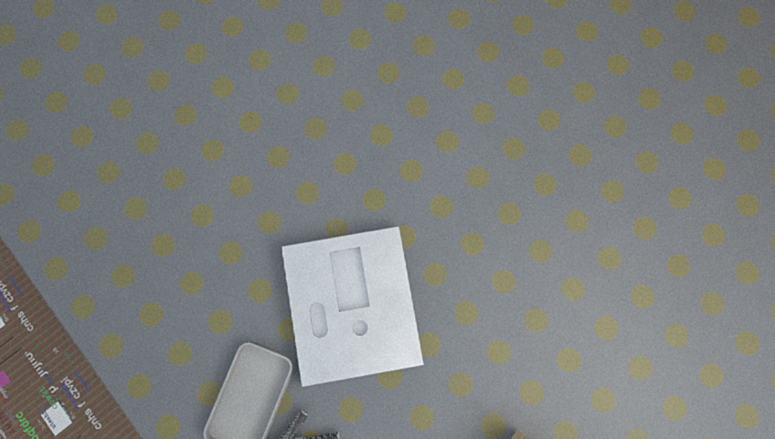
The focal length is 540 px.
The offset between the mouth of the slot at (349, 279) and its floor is 0.5 cm.
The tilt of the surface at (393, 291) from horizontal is 0°.
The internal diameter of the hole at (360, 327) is 1.1 cm.
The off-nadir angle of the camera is 9°.
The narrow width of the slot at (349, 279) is 2.3 cm.
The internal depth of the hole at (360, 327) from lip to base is 0.5 cm.
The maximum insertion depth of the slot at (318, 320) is 0.4 cm.
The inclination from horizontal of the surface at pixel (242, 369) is 0°.
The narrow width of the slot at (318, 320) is 1.2 cm.
